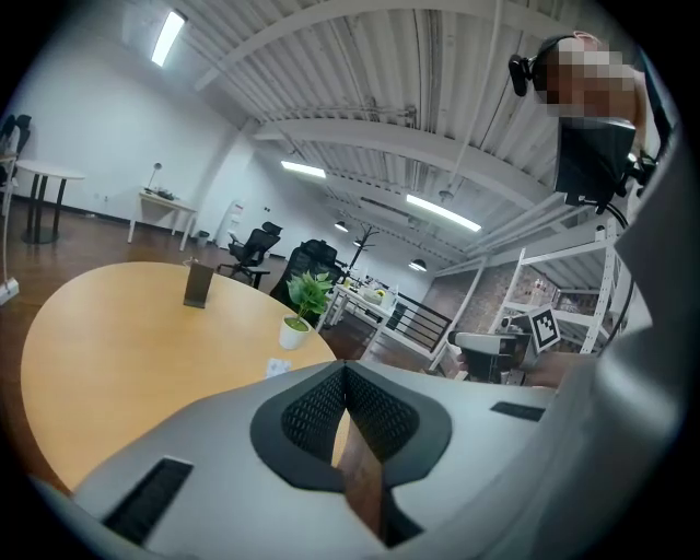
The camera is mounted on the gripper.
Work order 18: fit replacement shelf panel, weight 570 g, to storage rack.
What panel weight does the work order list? 570 g
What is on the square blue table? The table is rounded and light wood-coloured, not square and blue, and it has a potted plant and a small dark upright object on it.
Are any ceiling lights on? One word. Yes
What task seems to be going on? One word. Teleoperation
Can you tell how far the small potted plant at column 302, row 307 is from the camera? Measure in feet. 1.9 feet
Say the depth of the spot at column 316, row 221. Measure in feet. 18.4 feet
